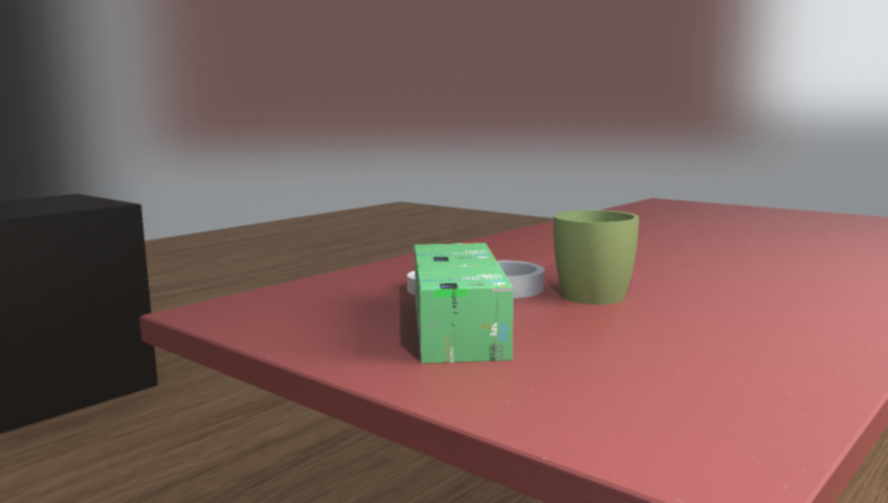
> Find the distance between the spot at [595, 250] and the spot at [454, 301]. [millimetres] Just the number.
230
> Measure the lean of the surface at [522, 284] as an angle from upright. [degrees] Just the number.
0
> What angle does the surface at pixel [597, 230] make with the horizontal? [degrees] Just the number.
89
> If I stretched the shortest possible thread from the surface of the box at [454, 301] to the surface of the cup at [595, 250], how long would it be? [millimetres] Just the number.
79
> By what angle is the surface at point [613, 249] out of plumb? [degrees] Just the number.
4
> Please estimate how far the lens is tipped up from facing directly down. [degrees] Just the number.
79
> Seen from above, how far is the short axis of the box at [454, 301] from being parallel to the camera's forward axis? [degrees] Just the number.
86
